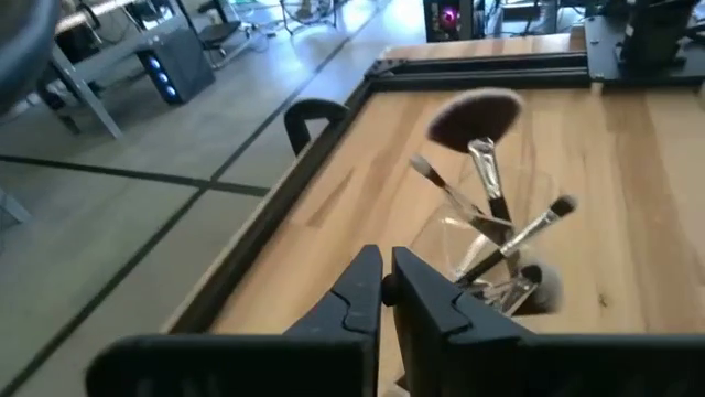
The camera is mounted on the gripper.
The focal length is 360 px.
[request] how far is the wide fan brush seen at (474, 115) from the point at (413, 288) in real life
Use a full sentence.
[reply] A straight line from the point at (413, 288) to the wide fan brush seen at (474, 115) would be 0.22 m long.
[request] I'm trying to figure out how much farther back the point at (242, 94) is than the wide fan brush seen at (474, 115). Any idea? Use a full sentence.
[reply] The difference in camera distance, the point at (242, 94) minus the wide fan brush seen at (474, 115), is 2.75 m.
[request] What depth does the camera see the point at (413, 288) at? Tell me briefly.
[reply] The depth of the point at (413, 288) is 0.08 m.
[request] Estimate how far from the lens the point at (607, 102) is. Use a full sentence.
[reply] The point at (607, 102) lies at roughly 0.43 m from the camera.
[request] Give an estimate of the distance between the point at (235, 163) and the point at (242, 94). Use a full sentence.
[reply] The segment joining the point at (235, 163) and the point at (242, 94) has a length of 1.09 m.
